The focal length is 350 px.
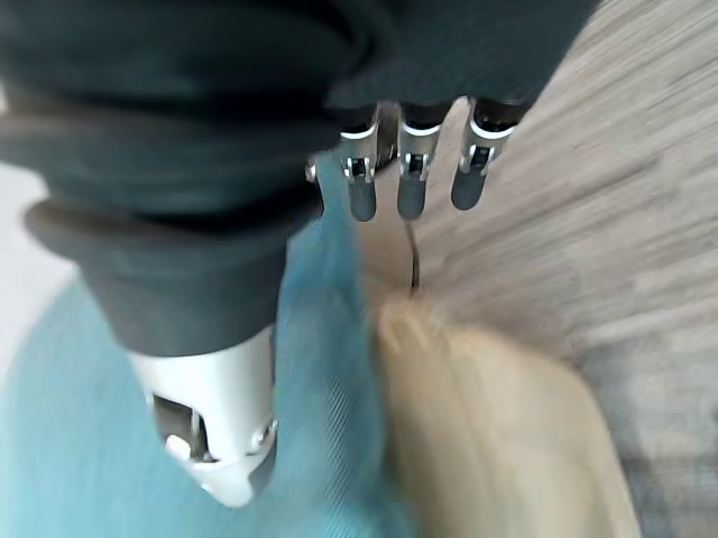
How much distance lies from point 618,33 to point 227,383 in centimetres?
98.5

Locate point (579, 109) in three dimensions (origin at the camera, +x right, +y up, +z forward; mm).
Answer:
(469, 352, 702)

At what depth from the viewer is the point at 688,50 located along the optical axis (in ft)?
1.964

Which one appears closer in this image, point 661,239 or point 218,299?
point 218,299

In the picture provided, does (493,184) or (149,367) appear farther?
(493,184)

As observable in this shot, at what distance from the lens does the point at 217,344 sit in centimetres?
7.2

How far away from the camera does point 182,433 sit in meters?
0.083

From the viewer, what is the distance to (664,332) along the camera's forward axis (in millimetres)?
524

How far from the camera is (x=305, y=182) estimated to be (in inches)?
2.55

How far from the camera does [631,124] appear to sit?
632mm

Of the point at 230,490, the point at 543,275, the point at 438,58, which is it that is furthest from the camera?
the point at 543,275

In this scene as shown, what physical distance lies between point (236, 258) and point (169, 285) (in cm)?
1.3

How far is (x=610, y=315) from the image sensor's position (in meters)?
0.575

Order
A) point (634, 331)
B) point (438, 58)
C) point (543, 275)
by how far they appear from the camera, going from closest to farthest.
point (438, 58), point (634, 331), point (543, 275)

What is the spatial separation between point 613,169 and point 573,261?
0.587 feet

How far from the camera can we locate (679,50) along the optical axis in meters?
0.607

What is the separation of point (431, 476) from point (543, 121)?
0.831m

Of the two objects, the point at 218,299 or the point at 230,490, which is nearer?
the point at 218,299

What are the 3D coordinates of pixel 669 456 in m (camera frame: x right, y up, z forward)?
(0.451, -0.235, 0.483)

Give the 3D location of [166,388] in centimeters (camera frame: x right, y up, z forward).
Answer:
(-3.8, -2.2, 7.7)

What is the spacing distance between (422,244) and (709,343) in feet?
1.713

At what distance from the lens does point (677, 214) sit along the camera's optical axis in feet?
1.814
